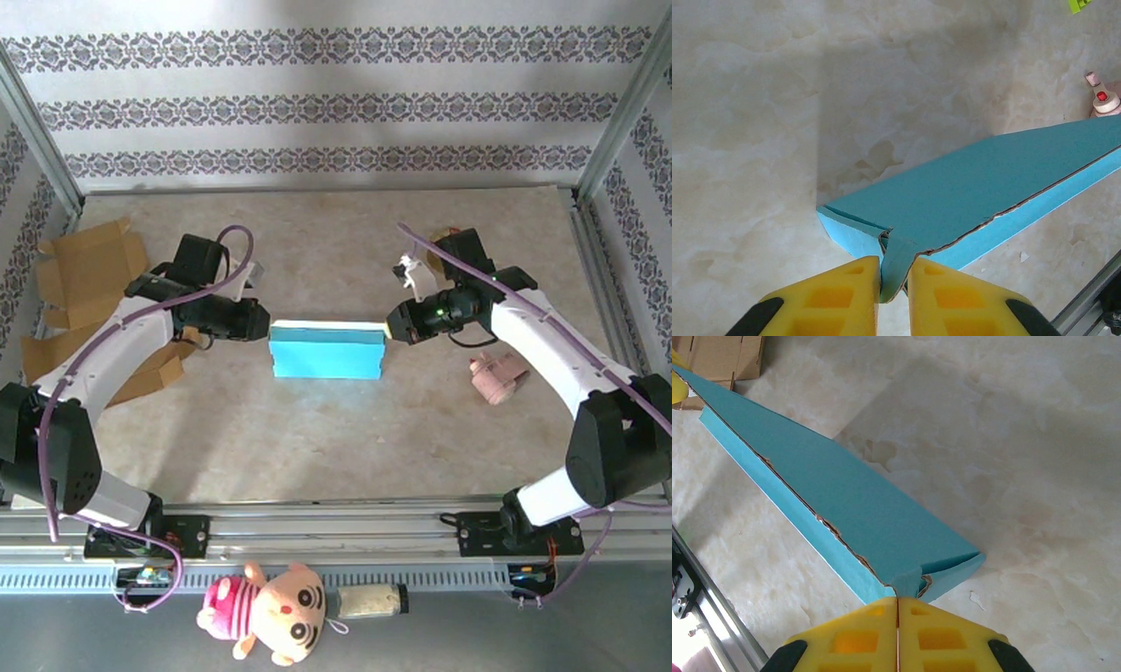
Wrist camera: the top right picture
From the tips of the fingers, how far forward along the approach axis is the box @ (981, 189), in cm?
Roughly 5.2 cm ahead of the tips.

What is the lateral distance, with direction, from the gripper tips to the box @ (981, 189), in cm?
Close to 4.4 cm to the right.

